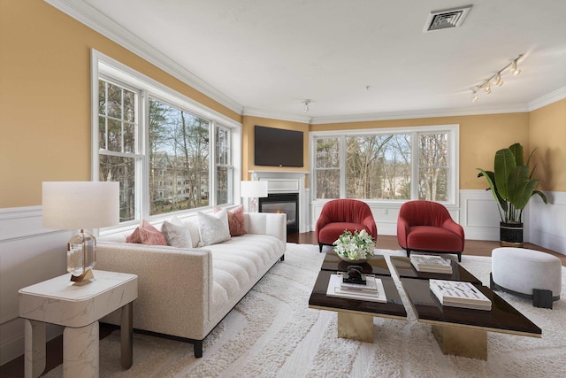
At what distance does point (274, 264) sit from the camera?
3.51 m

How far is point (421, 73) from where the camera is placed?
11.9ft

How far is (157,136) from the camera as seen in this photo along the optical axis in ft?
11.2

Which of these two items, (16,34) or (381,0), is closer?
(16,34)

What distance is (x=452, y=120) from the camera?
540 centimetres

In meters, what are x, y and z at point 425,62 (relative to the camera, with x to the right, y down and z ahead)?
(1.79, -1.59, 3.27)

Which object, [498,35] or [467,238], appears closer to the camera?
[498,35]

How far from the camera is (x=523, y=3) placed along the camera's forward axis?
219 centimetres

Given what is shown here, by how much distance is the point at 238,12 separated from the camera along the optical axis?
91.4 inches

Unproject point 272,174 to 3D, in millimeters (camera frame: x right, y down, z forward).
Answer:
(-219, -305, 5613)

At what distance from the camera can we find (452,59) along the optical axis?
126 inches

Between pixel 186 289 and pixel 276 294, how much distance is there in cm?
120

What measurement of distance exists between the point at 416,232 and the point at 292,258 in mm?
1879

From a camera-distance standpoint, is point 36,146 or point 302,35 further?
point 302,35

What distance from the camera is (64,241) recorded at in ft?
6.90

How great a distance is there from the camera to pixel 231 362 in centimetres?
173

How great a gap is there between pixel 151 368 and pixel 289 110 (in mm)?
4868

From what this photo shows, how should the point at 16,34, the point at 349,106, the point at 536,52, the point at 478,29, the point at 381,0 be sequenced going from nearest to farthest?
1. the point at 16,34
2. the point at 381,0
3. the point at 478,29
4. the point at 536,52
5. the point at 349,106

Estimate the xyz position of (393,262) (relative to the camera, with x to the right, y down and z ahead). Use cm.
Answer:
(115, 76, 270)

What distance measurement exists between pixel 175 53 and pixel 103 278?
257cm

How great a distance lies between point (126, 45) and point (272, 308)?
300cm

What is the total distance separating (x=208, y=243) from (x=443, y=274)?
2453mm

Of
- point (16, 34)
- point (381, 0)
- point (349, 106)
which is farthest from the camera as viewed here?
point (349, 106)
